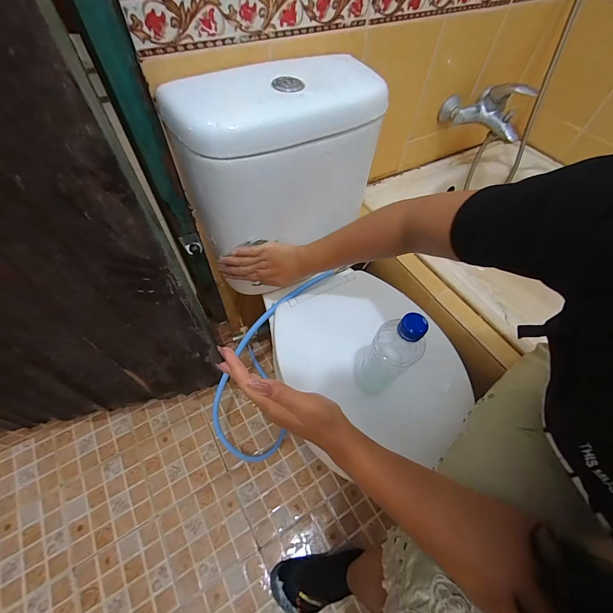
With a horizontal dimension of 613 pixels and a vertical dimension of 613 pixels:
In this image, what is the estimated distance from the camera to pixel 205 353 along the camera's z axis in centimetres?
65.8

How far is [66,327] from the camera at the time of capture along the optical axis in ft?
1.612

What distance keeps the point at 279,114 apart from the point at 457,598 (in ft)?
1.896

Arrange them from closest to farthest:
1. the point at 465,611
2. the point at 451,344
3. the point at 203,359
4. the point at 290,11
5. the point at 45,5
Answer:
1. the point at 45,5
2. the point at 465,611
3. the point at 290,11
4. the point at 451,344
5. the point at 203,359

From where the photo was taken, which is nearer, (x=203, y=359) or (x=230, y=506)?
(x=203, y=359)

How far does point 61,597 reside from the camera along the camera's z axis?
0.701 metres

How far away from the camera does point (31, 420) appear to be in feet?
2.357

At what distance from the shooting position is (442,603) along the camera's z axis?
26.8cm

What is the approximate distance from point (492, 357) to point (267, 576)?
2.465ft

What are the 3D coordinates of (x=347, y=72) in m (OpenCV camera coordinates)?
(0.067, -0.387, 0.493)

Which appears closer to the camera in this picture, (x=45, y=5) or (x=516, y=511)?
(x=45, y=5)

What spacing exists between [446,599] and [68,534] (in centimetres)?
94.3

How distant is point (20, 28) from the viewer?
218 millimetres

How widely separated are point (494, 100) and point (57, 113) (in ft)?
3.033

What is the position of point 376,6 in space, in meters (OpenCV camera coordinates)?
(0.124, -0.531, 0.528)

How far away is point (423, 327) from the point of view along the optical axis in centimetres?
34.9

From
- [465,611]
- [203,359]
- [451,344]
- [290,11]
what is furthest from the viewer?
[203,359]

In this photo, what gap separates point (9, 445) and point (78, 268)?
0.843 metres

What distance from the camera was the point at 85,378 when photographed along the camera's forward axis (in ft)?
2.041

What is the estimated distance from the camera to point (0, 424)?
0.704 meters

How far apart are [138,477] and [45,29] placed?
964 millimetres

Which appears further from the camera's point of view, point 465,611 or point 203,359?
point 203,359

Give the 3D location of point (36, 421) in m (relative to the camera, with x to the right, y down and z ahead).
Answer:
(-0.659, 0.280, 0.726)
